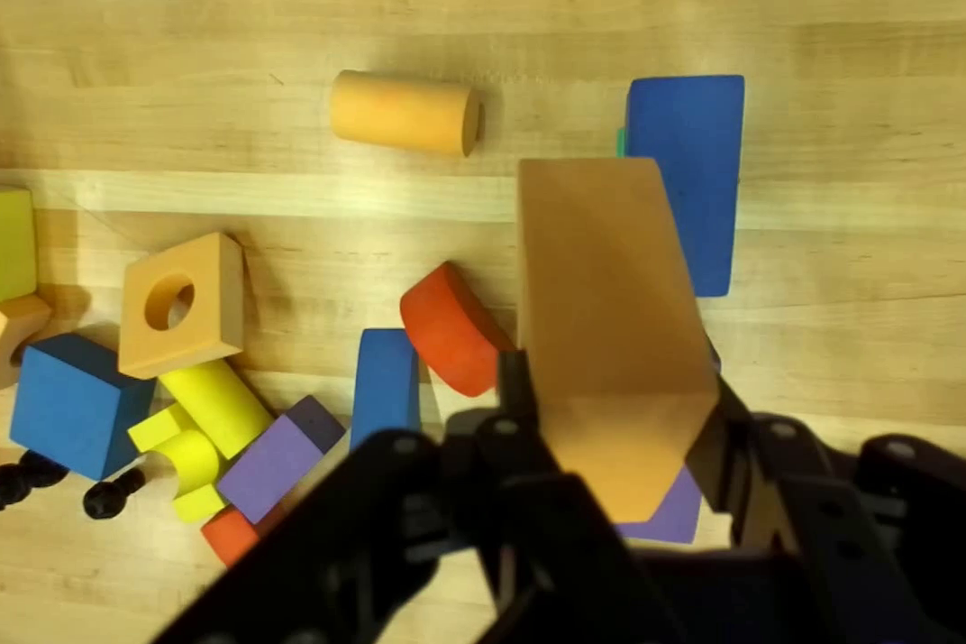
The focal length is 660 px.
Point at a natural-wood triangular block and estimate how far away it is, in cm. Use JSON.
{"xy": [608, 279], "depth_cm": 14.8}
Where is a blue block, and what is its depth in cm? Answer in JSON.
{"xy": [697, 161], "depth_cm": 22.2}
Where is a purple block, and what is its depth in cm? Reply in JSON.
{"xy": [675, 518], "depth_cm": 25.2}
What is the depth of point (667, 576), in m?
0.090
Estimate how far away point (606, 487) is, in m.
0.165
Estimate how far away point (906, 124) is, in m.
0.340
